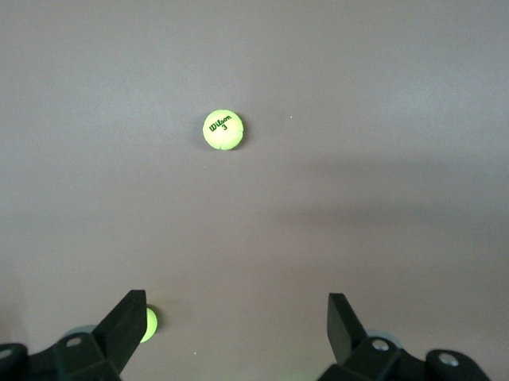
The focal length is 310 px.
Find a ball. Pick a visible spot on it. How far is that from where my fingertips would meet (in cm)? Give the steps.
Where the fingertips would meet: at (237, 310), depth ≈ 16.4 cm
Ball: at (223, 128), depth ≈ 50.9 cm
Ahead = object depth − fingertip depth = 50.9 − 16.4 = 34.5 cm
Right of the fingertips ≈ -4.4 cm
Down from the fingertips ≈ -17.0 cm
Total distance = √(ahead² + right² + down²) = √(34.5² + (-4.4)² + (-17.0)²) = 38.7 cm
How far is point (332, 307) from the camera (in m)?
0.148
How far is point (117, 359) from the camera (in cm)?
12.4
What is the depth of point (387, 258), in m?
0.611
